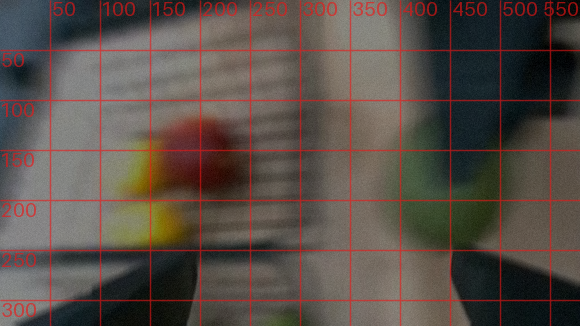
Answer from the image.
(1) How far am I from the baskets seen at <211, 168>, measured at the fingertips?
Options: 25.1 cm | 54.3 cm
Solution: 25.1 cm
